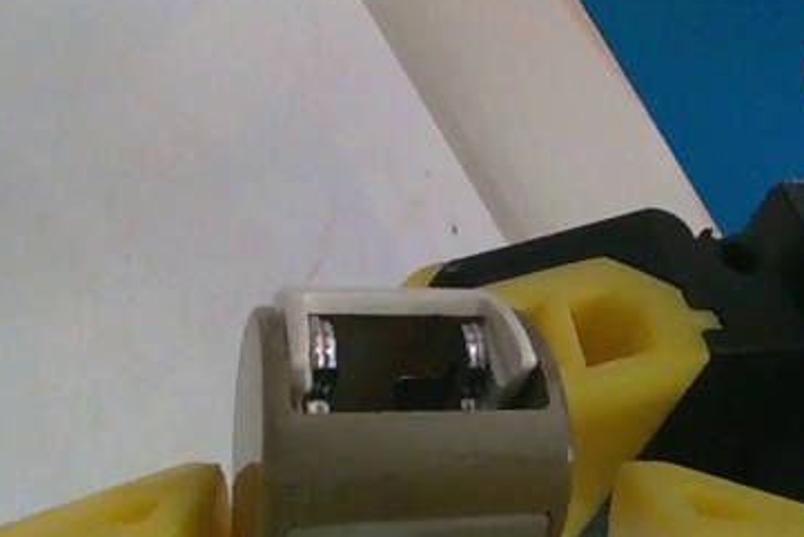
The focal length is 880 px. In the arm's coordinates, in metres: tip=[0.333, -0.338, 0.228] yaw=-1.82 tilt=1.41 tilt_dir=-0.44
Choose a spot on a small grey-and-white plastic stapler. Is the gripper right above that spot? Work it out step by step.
Small grey-and-white plastic stapler: pixel (397, 506)
Where the gripper would land: below the image
Gap right in the image ≈ -0.016 m
Gap up in the image ≈ -0.011 m, ignoring height (the point only appears above the landing spot because of the viewpoint)
Image right, in the arm's axes = (cos(yaw), sin(yaw)) = (cos(-1.82), sin(-1.82)) = (-0.247, -0.969)
Image up, in the arm's axes = (-sin(yaw), cos(yaw)) = (0.969, -0.247)
Move = gap right × image right + gap up × image up = -0.016 × (-0.247, -0.969) + (-0.011) × (0.969, -0.247) = (-0.007, 0.018) m
Target = tip + move = (0.333, -0.338) + (-0.007, 0.018) = (0.326, -0.320) m
Distance to move = √((-0.007)² + 0.018²) = 0.019 m
Lined up (within 0.02 m)? 0.019 < 0.02, so yes
